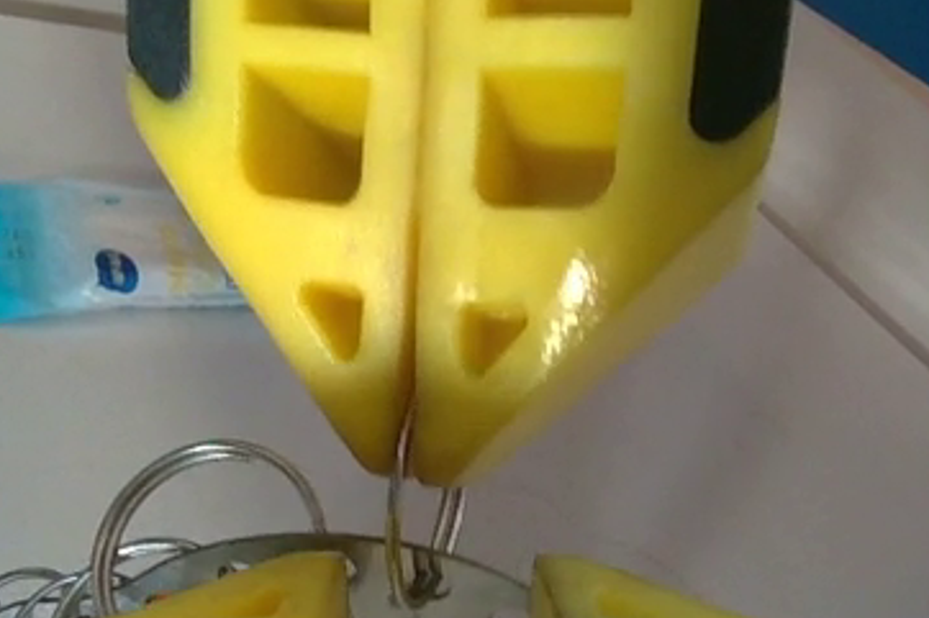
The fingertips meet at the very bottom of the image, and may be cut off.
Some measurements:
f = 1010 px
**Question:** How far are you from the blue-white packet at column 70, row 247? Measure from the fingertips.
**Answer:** It's 332 mm.

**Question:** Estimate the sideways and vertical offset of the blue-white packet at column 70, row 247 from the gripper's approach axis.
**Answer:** Shift 144 mm left and 107 mm down.

